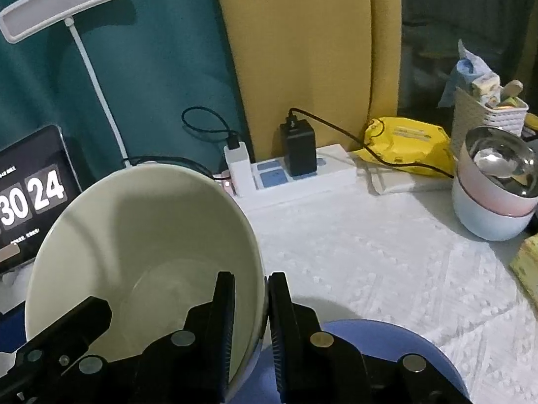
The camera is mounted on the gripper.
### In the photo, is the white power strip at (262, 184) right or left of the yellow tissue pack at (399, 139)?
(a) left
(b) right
a

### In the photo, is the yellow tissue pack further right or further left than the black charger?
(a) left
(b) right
b

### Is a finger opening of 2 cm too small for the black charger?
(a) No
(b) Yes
b

